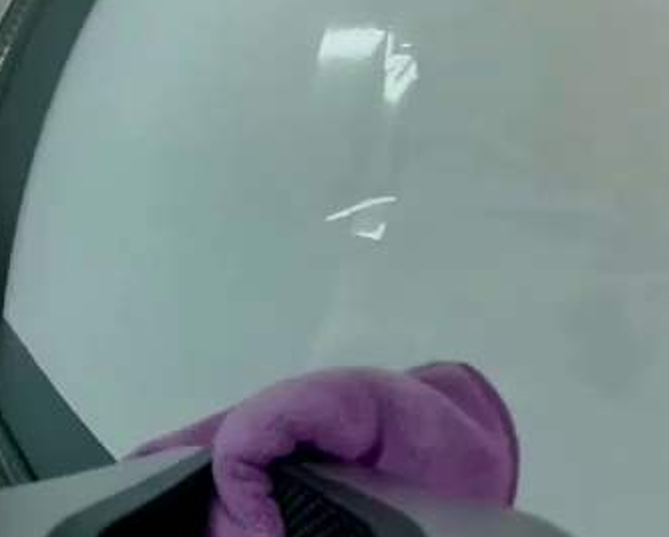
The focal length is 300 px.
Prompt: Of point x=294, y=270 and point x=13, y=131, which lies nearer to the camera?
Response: Point x=294, y=270.

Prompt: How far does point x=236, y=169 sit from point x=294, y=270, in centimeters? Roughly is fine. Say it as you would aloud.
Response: Seven centimetres.

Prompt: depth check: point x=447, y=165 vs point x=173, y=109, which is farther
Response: Point x=173, y=109.

